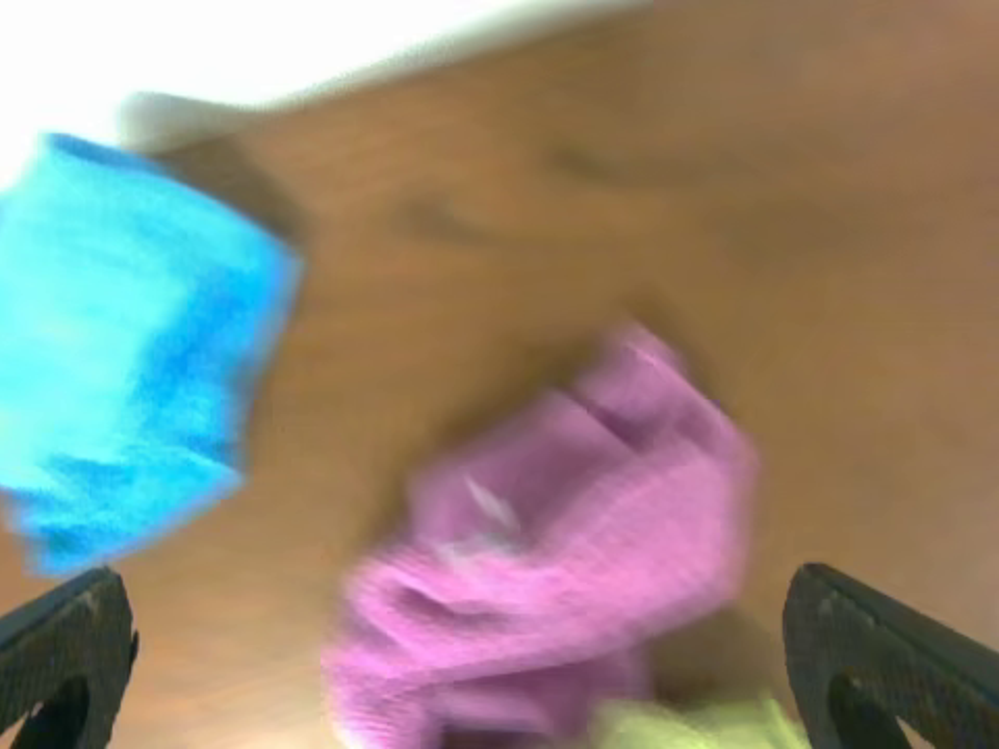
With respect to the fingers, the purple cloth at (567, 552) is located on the right.
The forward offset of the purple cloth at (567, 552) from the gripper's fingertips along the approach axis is 12 cm.
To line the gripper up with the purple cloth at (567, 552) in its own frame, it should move 4 cm right and 9 cm down.
